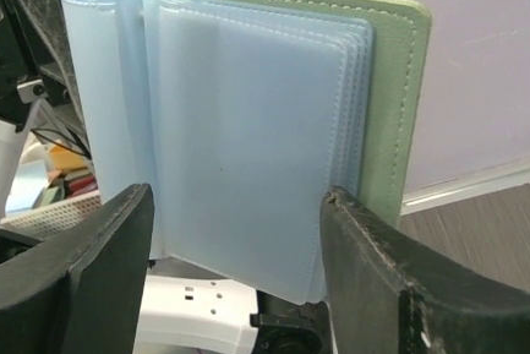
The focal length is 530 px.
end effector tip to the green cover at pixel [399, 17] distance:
7 centimetres
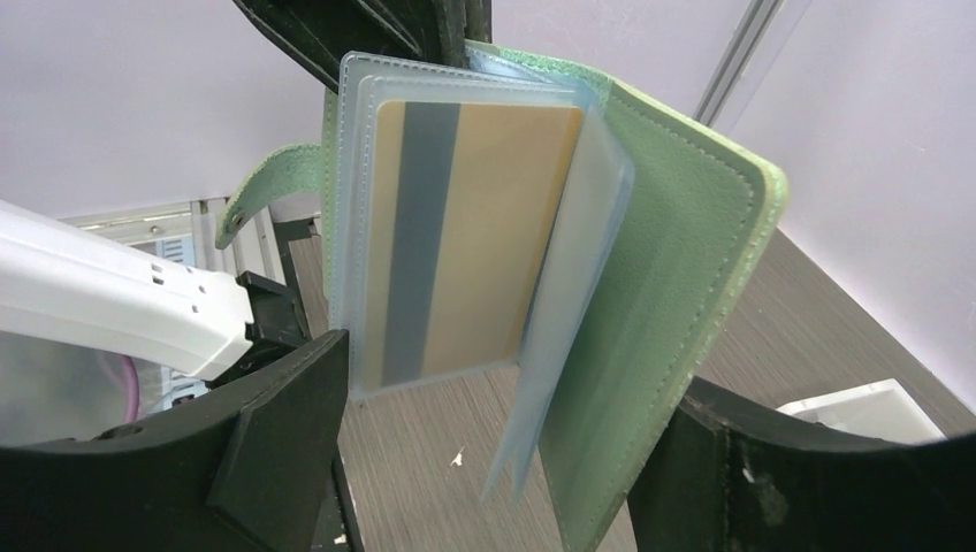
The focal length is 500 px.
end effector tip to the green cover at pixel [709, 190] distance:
9 centimetres
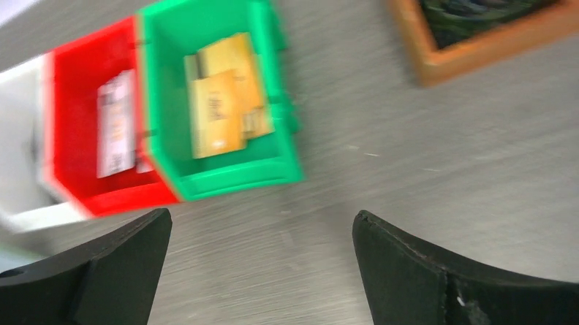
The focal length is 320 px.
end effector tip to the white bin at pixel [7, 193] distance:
38 centimetres
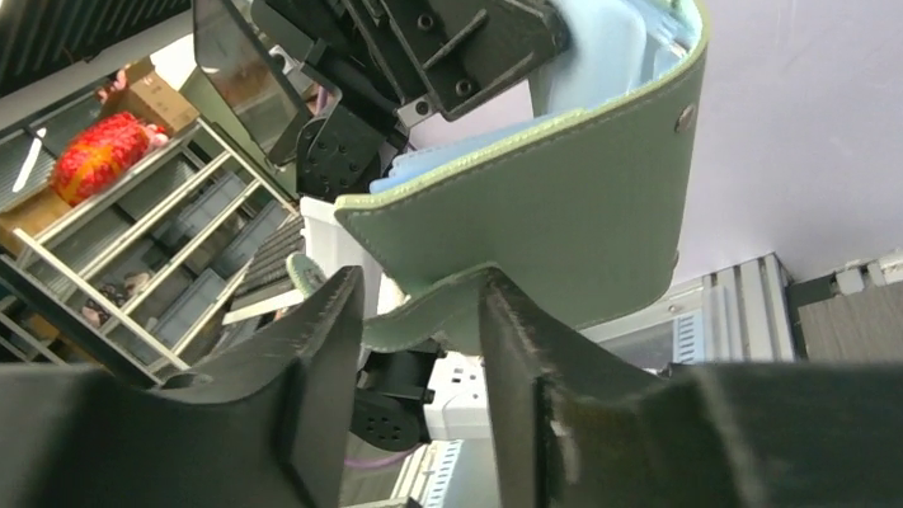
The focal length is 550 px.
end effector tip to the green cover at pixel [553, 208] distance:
4 centimetres
